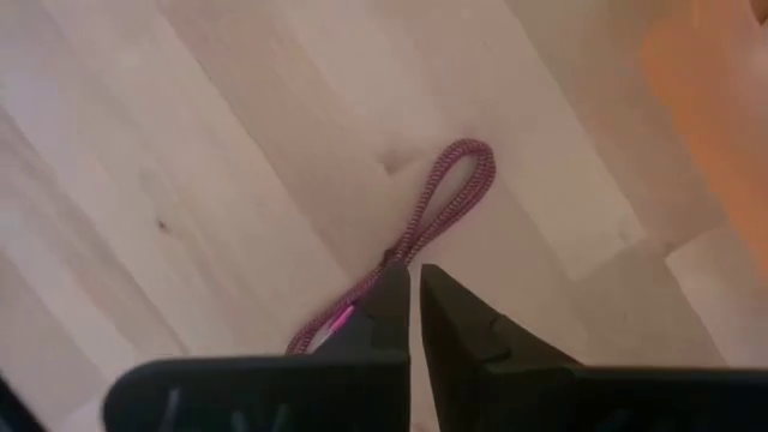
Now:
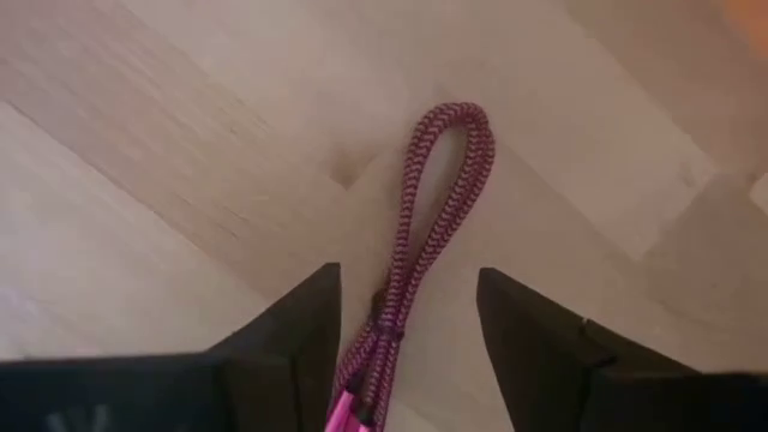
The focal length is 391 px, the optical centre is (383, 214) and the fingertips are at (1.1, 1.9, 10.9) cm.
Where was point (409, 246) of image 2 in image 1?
[418, 224]
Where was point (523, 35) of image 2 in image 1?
[531, 104]
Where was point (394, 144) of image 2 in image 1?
[427, 155]
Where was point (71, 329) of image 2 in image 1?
[190, 211]
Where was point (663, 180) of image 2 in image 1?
[604, 230]
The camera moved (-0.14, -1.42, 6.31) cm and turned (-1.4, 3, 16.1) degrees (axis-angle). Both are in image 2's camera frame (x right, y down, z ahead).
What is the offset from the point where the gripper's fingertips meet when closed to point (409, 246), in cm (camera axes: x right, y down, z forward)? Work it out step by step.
In image 1: (418, 224)
Lens distortion: small
Corrected for the turn = (418, 224) rotated by (1.4, -3, -16.1) degrees = (398, 207)
Shift in y = 207 - 246 = -39 px
Pixels from centre = 207 - 214 = -7 px
Depth = (focal length * move down - pixels from centre * move ahead) / shift = (391 * (-1.42) - (-7) * 6.31) / (-39) = (-555.22 - (-44.17)) / (-39) = -511.05 / (-39) = 13.1 cm
Right of the camera = (x - centre x) * depth / focal length = (409 - 383) * 13.1 / 391 = 0.9 cm
Down from the camera = (y - centre y) * depth / focal length = (246 - 214) * 13.1 / 391 = 1.1 cm
Offset = (right, down, depth) - fingertips = (0.9, 1.1, 13.1) - (1.1, 1.9, 10.9) = (-0.2, -0.8, 2.2) cm
Would closing now pinch that exact spot? no
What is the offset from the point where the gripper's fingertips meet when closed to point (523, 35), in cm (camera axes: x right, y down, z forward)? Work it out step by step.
In image 1: (531, 104)
Lens distortion: small
Corrected for the turn = (531, 104) rotated by (1.4, -3, -16.1) degrees = (472, 62)
Shift in x = 472 - 523 = -51 px
Pixels from centre = 472 - 383 = 89 px
Depth = (focal length * move right - pixels from centre * move ahead) / shift = (391 * (-0.14) - 89 * 6.31) / (-51) = (-54.74 - 561.59) / (-51) = -616.33 / (-51) = 12.1 cm
Right of the camera = (x - centre x) * depth / focal length = (523 - 383) * 12.1 / 391 = 4.3 cm
Down from the camera = (y - centre y) * depth / focal length = (35 - 214) * 12.1 / 391 = -5.5 cm
Offset = (right, down, depth) - fingertips = (4.3, -5.5, 12.1) - (1.1, 1.9, 10.9) = (3.2, -7.4, 1.2) cm
Would closing now pinch that exact spot? no
